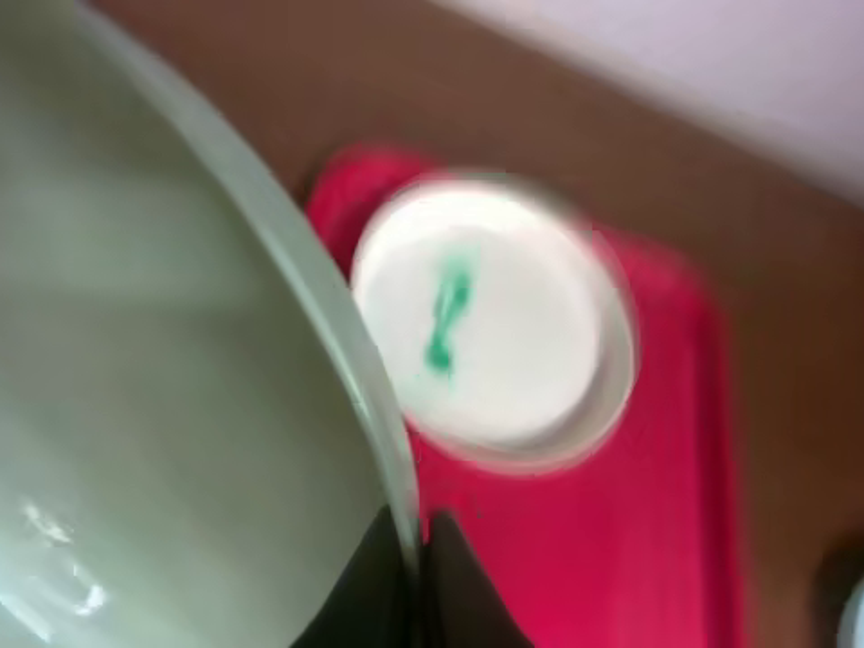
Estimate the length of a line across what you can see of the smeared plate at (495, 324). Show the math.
Physical span: about 20.2 cm
Opposite edges: (438, 176), (561, 466)
Span in the image = sqrt((561 - 438)^2 + (466 - 176)^2) = 315 px
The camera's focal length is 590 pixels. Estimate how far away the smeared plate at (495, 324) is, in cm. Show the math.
Distance = focal length * physical span / span in the image = 590 * 20.2 / 315 = 37.8 cm
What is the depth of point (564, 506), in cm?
33.6
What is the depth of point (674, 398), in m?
0.40
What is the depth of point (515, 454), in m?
0.33
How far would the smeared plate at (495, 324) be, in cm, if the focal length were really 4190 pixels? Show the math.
Distance = focal length * physical span / span in the image = 4190 * 20.2 / 315 = 268.7 cm
